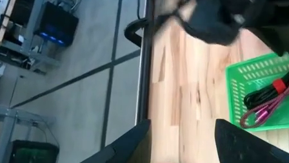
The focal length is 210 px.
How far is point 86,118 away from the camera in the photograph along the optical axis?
2451 mm

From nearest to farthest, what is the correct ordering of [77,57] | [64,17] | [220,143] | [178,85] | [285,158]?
[285,158] < [220,143] < [178,85] < [77,57] < [64,17]

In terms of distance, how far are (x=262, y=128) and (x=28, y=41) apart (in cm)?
338.7

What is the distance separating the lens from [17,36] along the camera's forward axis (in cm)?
315.5

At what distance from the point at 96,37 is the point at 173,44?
100.16 inches

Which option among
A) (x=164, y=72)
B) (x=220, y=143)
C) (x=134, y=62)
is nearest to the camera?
(x=220, y=143)

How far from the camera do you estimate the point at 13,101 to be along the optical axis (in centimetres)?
459.0

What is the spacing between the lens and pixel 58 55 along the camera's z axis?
3.67 m

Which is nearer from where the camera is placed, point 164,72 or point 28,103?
point 164,72

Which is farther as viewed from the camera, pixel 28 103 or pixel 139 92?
pixel 28 103

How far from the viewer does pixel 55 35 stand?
127.95 inches

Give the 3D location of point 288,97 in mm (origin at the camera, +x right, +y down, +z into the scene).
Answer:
(226, 24, 304)

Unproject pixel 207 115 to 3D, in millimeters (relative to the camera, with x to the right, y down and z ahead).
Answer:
(125, 67, 403)

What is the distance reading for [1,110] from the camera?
2918mm

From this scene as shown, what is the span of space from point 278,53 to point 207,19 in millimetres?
134

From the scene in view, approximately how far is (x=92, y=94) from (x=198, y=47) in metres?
2.18

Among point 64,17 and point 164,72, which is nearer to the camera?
point 164,72

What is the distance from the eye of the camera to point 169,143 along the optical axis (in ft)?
1.47

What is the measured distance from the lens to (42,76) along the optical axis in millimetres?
3900

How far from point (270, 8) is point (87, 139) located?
7.740 feet

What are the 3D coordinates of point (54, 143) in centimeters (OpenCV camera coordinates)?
(-116.8, 81.6, 281.0)

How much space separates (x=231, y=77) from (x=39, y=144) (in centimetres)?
291.7

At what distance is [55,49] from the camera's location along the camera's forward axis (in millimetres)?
3792
